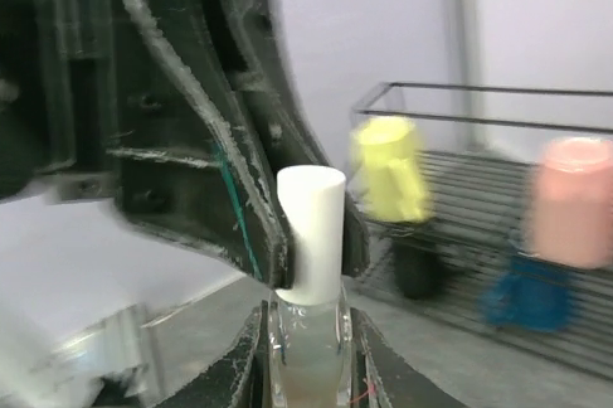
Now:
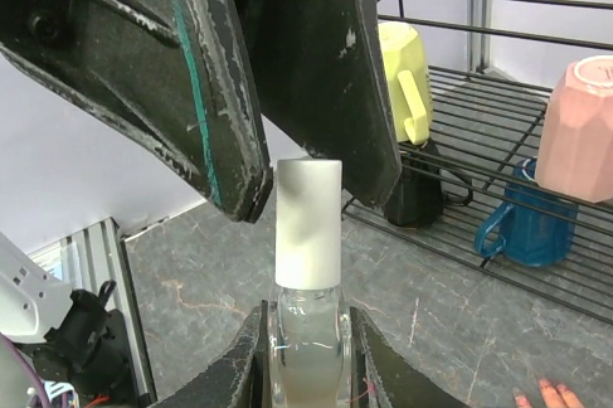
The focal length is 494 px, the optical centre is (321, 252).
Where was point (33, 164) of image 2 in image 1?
[64, 258]
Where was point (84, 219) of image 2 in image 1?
[111, 306]
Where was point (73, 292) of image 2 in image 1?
[102, 377]
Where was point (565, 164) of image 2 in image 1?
[557, 235]
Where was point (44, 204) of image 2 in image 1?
[73, 295]
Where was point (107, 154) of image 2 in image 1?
[133, 246]
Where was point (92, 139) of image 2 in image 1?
[119, 233]
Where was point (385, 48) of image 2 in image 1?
[385, 141]
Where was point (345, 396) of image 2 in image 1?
moved
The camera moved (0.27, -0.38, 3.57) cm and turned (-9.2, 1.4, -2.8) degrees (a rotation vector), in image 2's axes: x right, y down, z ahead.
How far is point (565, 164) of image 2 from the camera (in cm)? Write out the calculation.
Same point in image 1: (557, 235)
Lens distortion: small
With the camera's turn undone = (557, 235) rotated by (9.2, -1.4, 2.8) degrees = (549, 167)
Disparity in x = 549 - 565 = -16 px
Pixels from centre = 549 - 321 = 228 px
Depth = (focal length * move right - pixels from centre * move ahead) / disparity = (494 * 0.27 - 228 * 3.57) / (-16) = (133.38 - 813.96) / (-16) = -680.58 / (-16) = 42.5 cm
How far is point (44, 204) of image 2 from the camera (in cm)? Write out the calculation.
Same point in image 1: (73, 295)
Lens distortion: small
With the camera's turn undone = (73, 295) rotated by (9.2, -1.4, 2.8) degrees = (58, 203)
Disparity in x = 58 - 44 = 14 px
Pixels from centre = 58 - 321 = -263 px
Depth = (focal length * move right - pixels from centre * move ahead) / disparity = (494 * 0.27 - (-263) * 3.57) / 14 = (133.38 - (-938.91)) / 14 = 1072.29 / 14 = 76.6 cm
